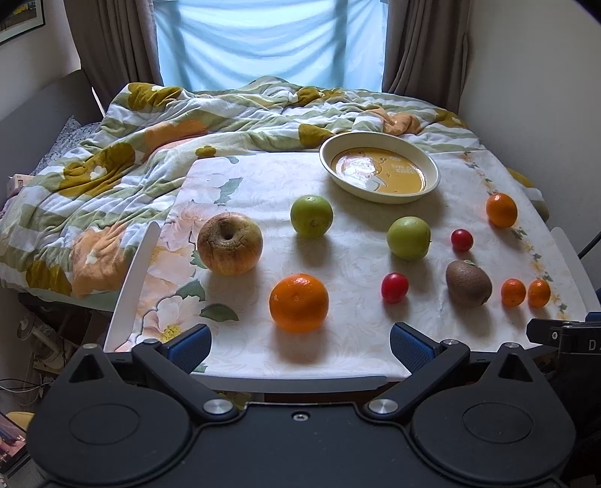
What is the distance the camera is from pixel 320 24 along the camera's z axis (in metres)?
1.086

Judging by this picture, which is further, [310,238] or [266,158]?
[266,158]

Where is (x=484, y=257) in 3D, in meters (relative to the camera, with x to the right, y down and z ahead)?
(0.252, -0.007, 0.325)

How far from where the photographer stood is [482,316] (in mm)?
271

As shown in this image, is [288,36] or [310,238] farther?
[288,36]

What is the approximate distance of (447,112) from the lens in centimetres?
106.1

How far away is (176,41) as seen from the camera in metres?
1.078

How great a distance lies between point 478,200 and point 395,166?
0.158 metres

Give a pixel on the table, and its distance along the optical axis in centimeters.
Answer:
(300, 379), 22.1 centimeters

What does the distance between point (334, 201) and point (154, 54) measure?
1418 mm

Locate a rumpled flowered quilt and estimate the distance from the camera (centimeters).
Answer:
(169, 124), 80.8 centimeters

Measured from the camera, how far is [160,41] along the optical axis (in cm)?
103.1

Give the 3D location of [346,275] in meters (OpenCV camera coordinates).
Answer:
(0.051, 0.015, 0.310)

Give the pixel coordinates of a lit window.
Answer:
[271,38]

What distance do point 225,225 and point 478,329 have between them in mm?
299

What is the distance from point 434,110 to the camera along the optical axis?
3.419ft

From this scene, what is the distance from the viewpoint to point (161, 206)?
669 mm

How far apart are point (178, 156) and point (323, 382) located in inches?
30.35

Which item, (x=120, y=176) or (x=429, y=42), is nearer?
(x=120, y=176)

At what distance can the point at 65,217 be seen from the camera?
627 millimetres
